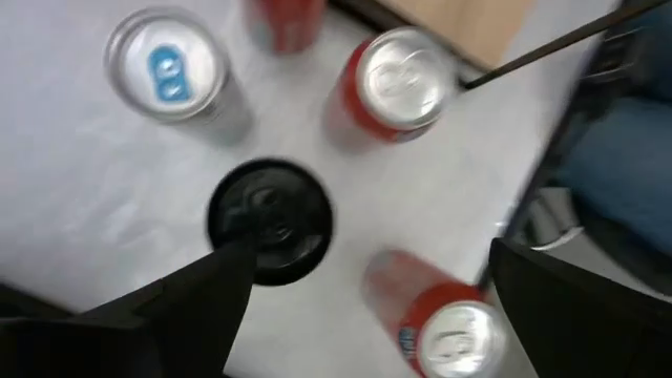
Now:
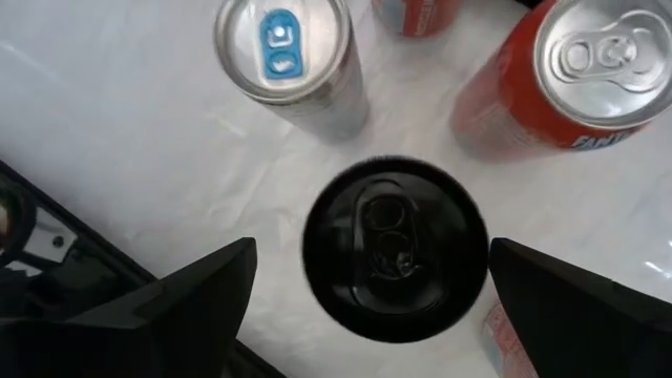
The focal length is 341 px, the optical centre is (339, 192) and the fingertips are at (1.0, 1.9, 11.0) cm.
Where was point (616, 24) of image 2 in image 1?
[408, 59]
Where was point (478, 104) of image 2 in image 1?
[335, 110]
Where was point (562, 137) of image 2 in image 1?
[385, 134]
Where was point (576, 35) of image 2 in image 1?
[385, 66]
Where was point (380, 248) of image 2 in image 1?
[264, 222]
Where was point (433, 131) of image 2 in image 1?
[308, 130]
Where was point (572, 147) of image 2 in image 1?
[395, 140]
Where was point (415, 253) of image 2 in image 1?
[289, 222]
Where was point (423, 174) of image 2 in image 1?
[289, 168]
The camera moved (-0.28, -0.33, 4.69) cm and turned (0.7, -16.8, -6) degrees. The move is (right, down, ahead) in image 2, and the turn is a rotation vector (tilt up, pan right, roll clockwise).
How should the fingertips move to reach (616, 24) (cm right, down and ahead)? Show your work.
Match in image 1: (408, 59)
Lens distortion: small
With the camera's turn undone = (408, 59) rotated by (-0.7, 16.8, 6) degrees = (537, 63)
Disparity in x = 537 - 616 = -79 px
Pixels from centre = 537 - 339 = 198 px
Depth = (focal length × move right - pixels from centre × move ahead) / disparity = (341 × (-0.28) - 198 × 4.69) / (-79) = (-95.48 - 928.62) / (-79) = -1024.1 / (-79) = 13.0 cm
Right of the camera ≈ 10.8 cm
Down from the camera ≈ -6.4 cm
Offset = (right, down, depth) - fingertips = (10.8, -6.4, 13.0) - (1.0, 1.9, 11.0) = (9.8, -8.3, 2.0) cm
Would closing now pinch that exact spot? no
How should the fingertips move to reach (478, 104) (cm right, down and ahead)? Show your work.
Match in image 1: (335, 110)
Lens distortion: small
With the camera's turn undone = (335, 110) rotated by (-0.7, 16.8, 6) degrees = (446, 116)
Disparity in x = 446 - 478 = -32 px
Pixels from centre = 446 - 339 = 107 px
Depth = (focal length × move right - pixels from centre × move ahead) / disparity = (341 × (-0.28) - 107 × 4.69) / (-32) = (-95.48 - 501.83) / (-32) = -597.31 / (-32) = 18.7 cm
Right of the camera = (x - centre x) × depth / focal length = (478 - 339) × 18.7 / 341 = 7.6 cm
Down from the camera = (y - centre y) × depth / focal length = (104 - 192) × 18.7 / 341 = -4.8 cm
Offset = (right, down, depth) - fingertips = (7.6, -4.8, 18.7) - (1.0, 1.9, 11.0) = (6.6, -6.7, 7.7) cm
Would closing now pinch that exact spot? no
